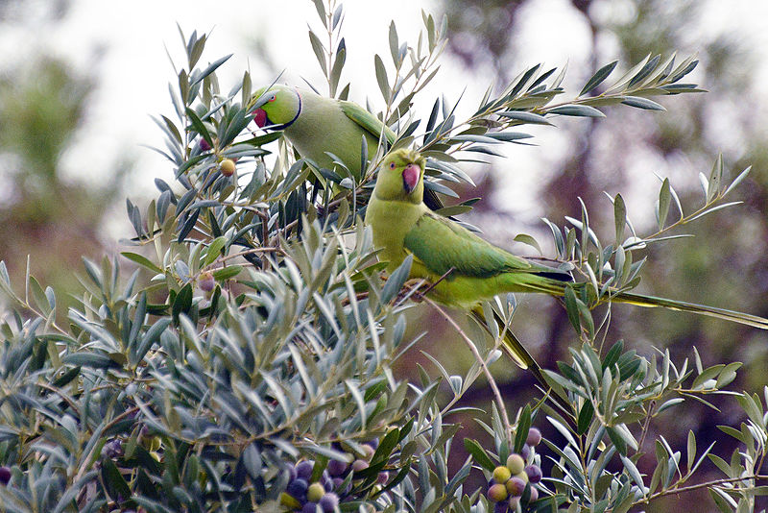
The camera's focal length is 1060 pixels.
[request] Please tell me whether point <170, 226> or point <32, 365> is farther from the camera.
[reply] point <170, 226>
[request] Tell me the distance between the camera and the silvery green leaf located at <576, 110>. Answer in cm. Leave out the unit.
[reply] 86.6
[request] depth of point <217, 171>
Answer in cm. Leave out the unit.
[reply] 82.0
[request] What's the z-distance of point <301, 139> from the camera? Answer in cm. Leave out the unit.
[reply] 110.7
